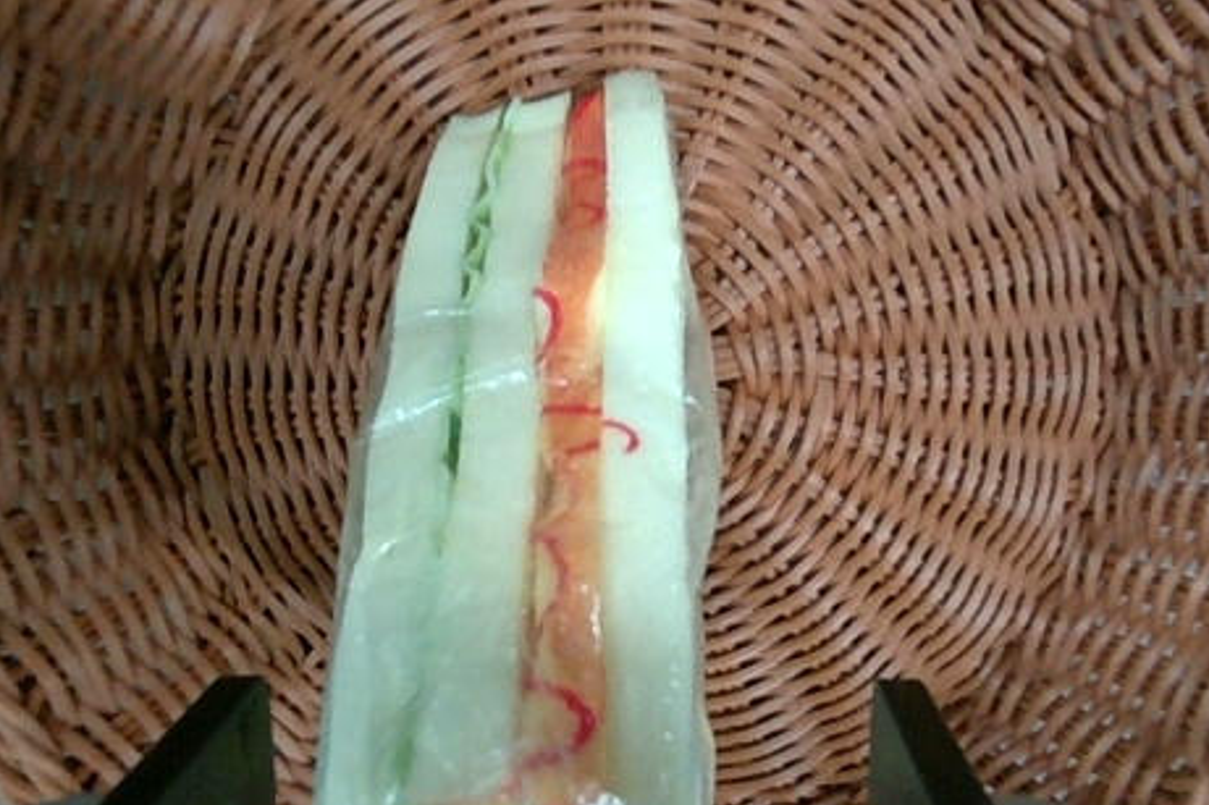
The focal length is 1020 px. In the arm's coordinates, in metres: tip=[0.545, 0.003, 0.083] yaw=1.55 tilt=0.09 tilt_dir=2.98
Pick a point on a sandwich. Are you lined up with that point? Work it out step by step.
Sandwich: pixel (523, 591)
Where the gripper would land: (579, 693)
Gap right in the image ≈ -0.005 m
Gap up in the image ≈ 0.024 m
Image right, in the arm's axes = (cos(yaw), sin(yaw)) = (cos(1.55), sin(1.55)) = (0.021, 1.000)
Image up, in the arm's axes = (-sin(yaw), cos(yaw)) = (-1.000, 0.021)
Move = gap right · image right + gap up · image up = -0.005 · (0.021, 1.000) + 0.024 · (-1.000, 0.021) = (-0.024, -0.004) m
Goal = tip + move = (0.545, 0.003) + (-0.024, -0.004) = (0.521, -0.001) m
Distance to move = √((-0.024)² + (-0.004)²) = 0.024 m
Lined up (within 0.02 m)? 0.024 ≥ 0.02, so no
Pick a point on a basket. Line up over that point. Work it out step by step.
Basket: pixel (1066, 247)
Where the gripper would land: (579, 693)
Gap right in the image ≈ 0.107 m
Gap up in the image ≈ 0.072 m
Image right, in the arm's axes = (cos(yaw), sin(yaw)) = (cos(1.55), sin(1.55)) = (0.021, 1.000)
Image up, in the arm's axes = (-sin(yaw), cos(yaw)) = (-1.000, 0.021)
Move = gap right · image right + gap up · image up = 0.107 · (0.021, 1.000) + 0.072 · (-1.000, 0.021) = (-0.070, 0.109) m
Goal = tip + move = (0.545, 0.003) + (-0.070, 0.109) = (0.475, 0.112) m
Distance to move = √((-0.070)² + 0.109²) = 0.130 m
Lined up before moving (within 0.02 m)? 0.130 ≥ 0.02, so no
